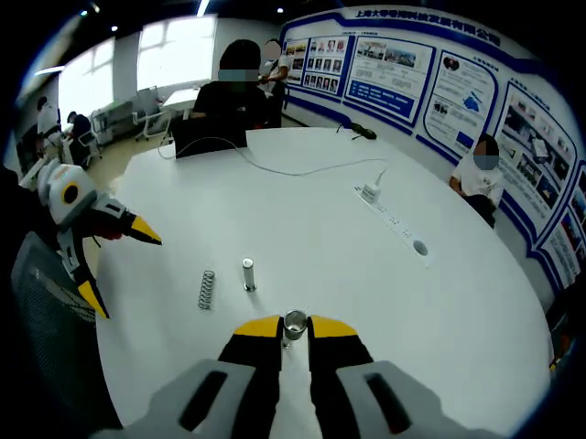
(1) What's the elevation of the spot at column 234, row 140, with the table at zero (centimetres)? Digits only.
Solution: 2
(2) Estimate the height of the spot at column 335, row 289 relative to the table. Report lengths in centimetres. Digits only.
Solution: 0
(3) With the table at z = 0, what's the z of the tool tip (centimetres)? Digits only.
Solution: 10
